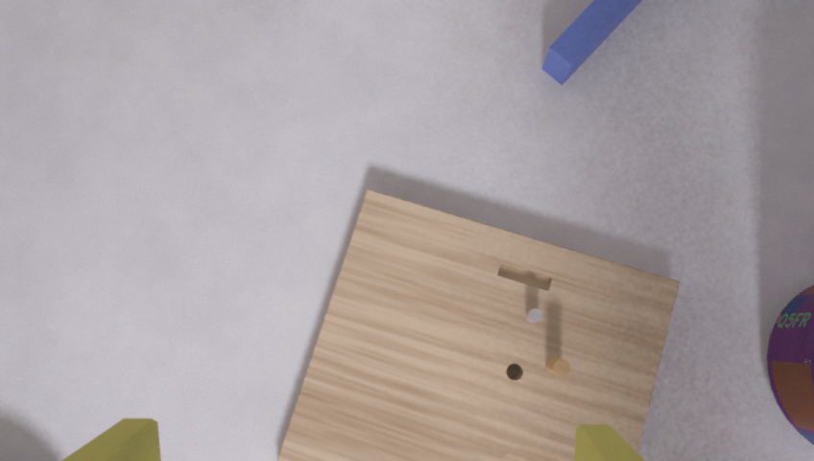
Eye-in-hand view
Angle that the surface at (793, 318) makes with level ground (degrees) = 90
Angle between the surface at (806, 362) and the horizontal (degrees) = 90
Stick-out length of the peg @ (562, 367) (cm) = 2
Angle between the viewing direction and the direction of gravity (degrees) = 10
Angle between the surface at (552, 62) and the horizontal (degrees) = 90
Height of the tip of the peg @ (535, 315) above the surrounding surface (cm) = 1
